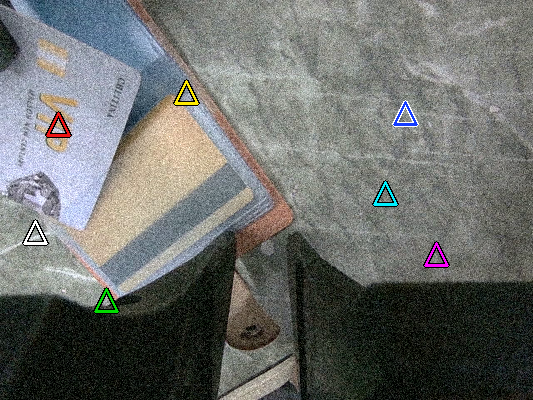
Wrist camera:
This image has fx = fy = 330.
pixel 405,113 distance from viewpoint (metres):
0.132
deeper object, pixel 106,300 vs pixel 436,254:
pixel 106,300
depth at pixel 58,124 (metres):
0.127
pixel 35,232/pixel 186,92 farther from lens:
pixel 35,232
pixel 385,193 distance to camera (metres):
0.142
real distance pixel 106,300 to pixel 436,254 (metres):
0.167
